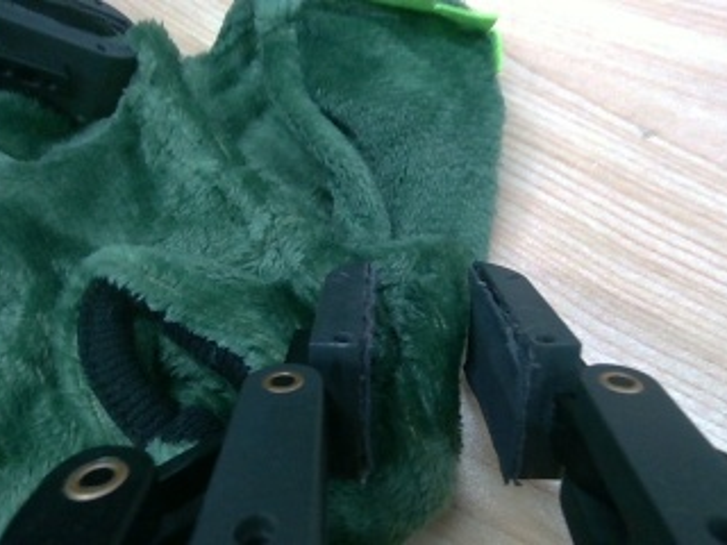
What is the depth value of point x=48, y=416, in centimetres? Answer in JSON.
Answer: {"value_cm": 8.9}
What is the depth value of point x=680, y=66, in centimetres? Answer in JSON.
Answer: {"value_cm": 13.9}
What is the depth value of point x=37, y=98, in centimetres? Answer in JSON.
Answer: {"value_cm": 13.9}
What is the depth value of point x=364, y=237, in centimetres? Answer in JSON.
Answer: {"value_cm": 10.0}
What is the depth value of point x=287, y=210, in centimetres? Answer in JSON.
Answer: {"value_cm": 10.1}
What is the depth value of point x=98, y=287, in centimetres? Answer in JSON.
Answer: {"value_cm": 9.2}
